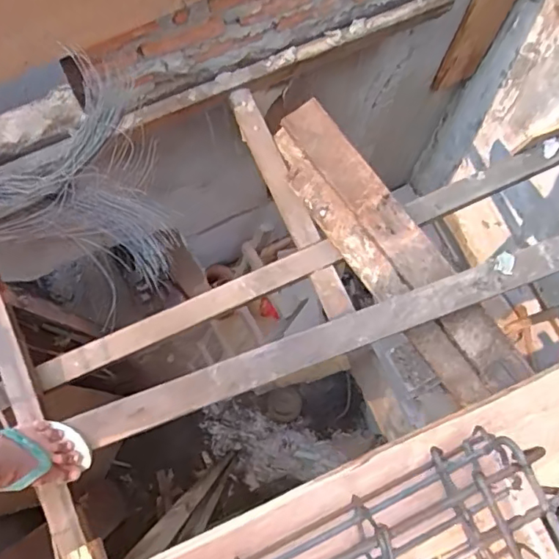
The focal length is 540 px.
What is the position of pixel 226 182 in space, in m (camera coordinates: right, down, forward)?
(-0.196, -0.358, 1.975)

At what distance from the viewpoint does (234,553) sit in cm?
74.4

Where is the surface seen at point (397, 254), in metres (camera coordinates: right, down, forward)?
(0.260, -0.056, 1.184)

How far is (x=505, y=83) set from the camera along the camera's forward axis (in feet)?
5.84

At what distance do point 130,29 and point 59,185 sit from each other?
2.009 feet

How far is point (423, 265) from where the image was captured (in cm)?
115.8

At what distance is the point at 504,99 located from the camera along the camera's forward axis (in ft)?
6.00

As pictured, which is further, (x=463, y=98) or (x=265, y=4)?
(x=463, y=98)

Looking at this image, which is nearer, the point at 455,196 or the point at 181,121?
the point at 455,196

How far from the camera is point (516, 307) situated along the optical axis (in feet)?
7.49

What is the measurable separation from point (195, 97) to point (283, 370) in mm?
698

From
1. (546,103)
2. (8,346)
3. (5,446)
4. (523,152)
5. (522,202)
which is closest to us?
(5,446)

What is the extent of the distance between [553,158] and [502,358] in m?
0.54

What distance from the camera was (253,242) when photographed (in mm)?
2277

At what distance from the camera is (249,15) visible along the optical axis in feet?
3.82

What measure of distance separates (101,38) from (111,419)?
2.318 ft

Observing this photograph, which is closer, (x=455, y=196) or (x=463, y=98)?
(x=455, y=196)

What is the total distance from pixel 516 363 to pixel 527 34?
40.94 inches

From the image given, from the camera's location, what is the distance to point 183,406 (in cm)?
102.3

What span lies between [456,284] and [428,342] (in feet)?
0.49

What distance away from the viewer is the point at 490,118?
1960 mm

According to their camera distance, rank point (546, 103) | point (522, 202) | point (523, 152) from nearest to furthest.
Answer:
1. point (523, 152)
2. point (546, 103)
3. point (522, 202)

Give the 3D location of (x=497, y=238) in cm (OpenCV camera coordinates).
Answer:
(94.7, -18.0, 233.4)
